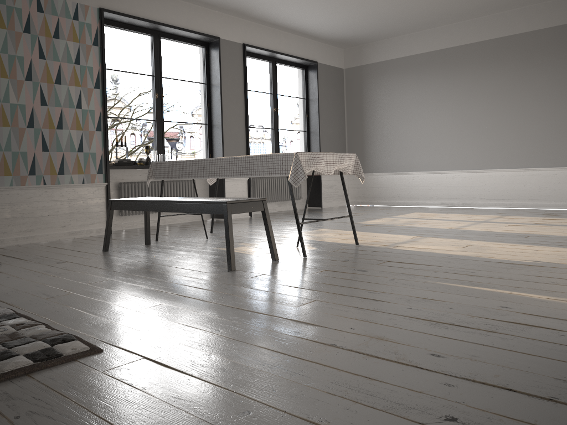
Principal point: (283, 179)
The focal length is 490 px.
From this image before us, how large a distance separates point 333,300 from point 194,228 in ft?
12.7

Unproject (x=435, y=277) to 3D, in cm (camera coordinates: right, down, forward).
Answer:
(88, 57, 282)

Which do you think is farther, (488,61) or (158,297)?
(488,61)

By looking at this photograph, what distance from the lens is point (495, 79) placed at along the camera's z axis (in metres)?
7.58

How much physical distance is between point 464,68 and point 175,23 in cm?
459

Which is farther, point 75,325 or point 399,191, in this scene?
point 399,191

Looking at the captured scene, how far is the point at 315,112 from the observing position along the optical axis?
877 centimetres

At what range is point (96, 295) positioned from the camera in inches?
104

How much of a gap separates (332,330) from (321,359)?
12.1 inches

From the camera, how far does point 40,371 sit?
63.4 inches

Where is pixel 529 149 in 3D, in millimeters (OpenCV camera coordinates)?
(3667, -446, 7299)

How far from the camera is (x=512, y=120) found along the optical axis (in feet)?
24.4

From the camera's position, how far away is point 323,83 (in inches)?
351

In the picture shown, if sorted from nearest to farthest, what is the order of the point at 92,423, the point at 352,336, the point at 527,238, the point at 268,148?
1. the point at 92,423
2. the point at 352,336
3. the point at 527,238
4. the point at 268,148

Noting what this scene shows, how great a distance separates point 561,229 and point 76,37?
5454mm

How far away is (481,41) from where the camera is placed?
25.3 feet

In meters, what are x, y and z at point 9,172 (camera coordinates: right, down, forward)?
(-2.75, -0.06, 4.92)

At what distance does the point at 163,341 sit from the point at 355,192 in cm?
770

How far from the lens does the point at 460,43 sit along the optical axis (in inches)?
312

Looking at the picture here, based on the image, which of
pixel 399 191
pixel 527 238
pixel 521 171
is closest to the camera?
pixel 527 238

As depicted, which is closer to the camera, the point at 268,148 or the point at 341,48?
the point at 341,48

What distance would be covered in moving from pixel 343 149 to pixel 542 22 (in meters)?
3.85

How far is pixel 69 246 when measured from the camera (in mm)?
4698
